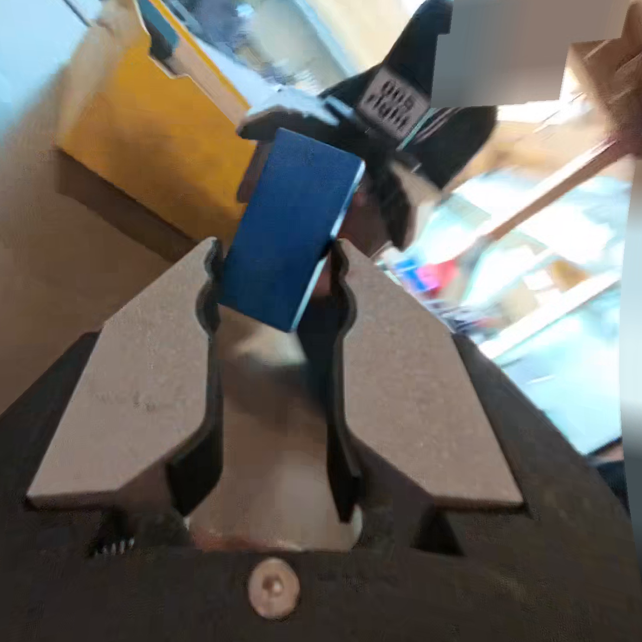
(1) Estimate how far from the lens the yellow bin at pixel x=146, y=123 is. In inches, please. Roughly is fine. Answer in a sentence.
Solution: Measured from the camera, the yellow bin at pixel x=146, y=123 is 11 inches away.
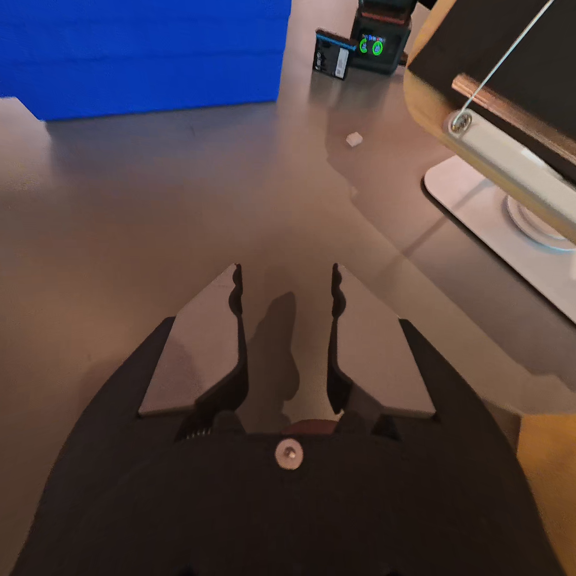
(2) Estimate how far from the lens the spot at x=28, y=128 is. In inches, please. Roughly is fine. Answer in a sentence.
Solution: Measured from the camera, the spot at x=28, y=128 is 10 inches away.
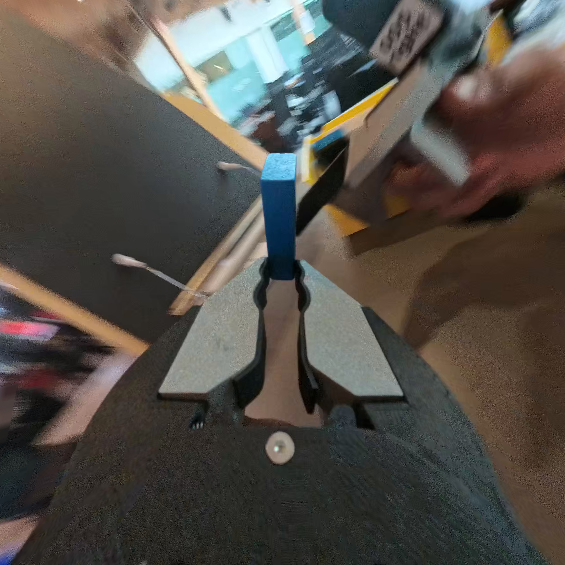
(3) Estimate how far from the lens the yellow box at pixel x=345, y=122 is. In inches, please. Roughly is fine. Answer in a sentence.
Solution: Measured from the camera, the yellow box at pixel x=345, y=122 is 15 inches away.
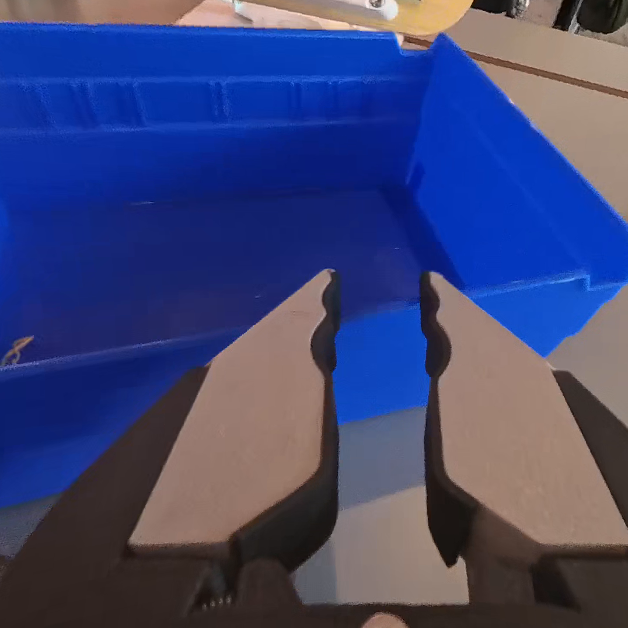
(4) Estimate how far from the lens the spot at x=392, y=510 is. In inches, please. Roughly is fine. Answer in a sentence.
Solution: Measured from the camera, the spot at x=392, y=510 is 8 inches away.
